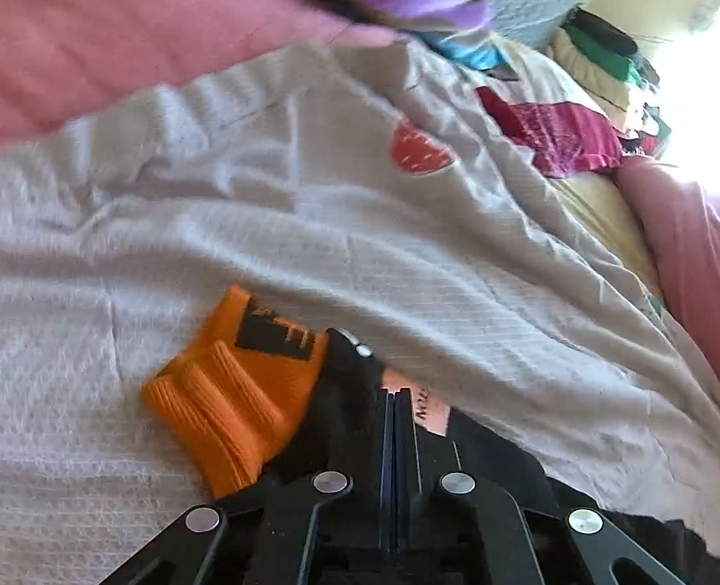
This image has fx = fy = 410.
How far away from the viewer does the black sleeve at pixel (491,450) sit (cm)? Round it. Somewhere near 19 centimeters.
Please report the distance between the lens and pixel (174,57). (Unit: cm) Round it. The camera is 20 centimeters from pixel (174,57).
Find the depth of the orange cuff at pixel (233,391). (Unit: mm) Looks like 141 millimeters.
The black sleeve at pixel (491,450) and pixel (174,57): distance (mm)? Straight line: 292 millimeters.
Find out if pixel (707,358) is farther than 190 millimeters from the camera Yes
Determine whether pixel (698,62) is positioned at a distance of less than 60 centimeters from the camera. No
